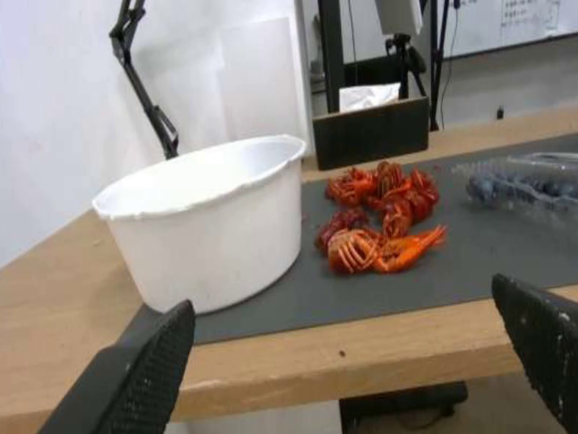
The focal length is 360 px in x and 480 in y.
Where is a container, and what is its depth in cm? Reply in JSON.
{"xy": [205, 222], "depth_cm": 31.8}
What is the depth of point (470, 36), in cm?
268.5
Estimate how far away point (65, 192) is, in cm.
87.7
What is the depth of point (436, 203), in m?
0.463
